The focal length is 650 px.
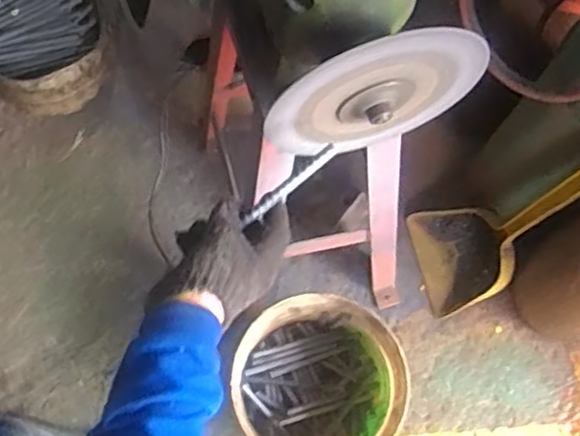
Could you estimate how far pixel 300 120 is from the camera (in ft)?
2.116

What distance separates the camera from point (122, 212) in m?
1.466

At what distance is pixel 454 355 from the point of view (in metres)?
1.415

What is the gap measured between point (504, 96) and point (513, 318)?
47.6cm

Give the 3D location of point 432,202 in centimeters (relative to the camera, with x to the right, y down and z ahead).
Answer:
(31.7, -3.4, 146.1)

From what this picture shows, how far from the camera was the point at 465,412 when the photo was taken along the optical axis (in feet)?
4.533

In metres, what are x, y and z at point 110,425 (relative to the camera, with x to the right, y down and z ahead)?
(-0.124, 0.142, 0.448)

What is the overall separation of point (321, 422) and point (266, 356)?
0.152 metres

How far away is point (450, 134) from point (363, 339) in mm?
497

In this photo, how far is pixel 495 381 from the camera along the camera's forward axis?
1.401m

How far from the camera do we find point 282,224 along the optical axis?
23.70 inches

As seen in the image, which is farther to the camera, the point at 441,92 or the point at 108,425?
the point at 441,92

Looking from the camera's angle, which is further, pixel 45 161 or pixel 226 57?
pixel 45 161

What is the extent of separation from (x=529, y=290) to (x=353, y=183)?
0.442 meters

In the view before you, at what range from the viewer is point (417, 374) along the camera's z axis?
54.91 inches

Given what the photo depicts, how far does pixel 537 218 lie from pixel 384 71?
0.721 meters

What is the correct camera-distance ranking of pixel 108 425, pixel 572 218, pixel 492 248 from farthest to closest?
pixel 492 248
pixel 572 218
pixel 108 425

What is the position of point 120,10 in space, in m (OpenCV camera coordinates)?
(-0.377, -0.460, 1.443)

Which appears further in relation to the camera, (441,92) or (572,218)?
(572,218)

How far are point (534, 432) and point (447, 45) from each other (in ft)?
3.504

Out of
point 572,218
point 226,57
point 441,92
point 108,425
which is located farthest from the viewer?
point 572,218

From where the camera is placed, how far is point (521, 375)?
55.43 inches

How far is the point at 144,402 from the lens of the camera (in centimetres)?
45.6
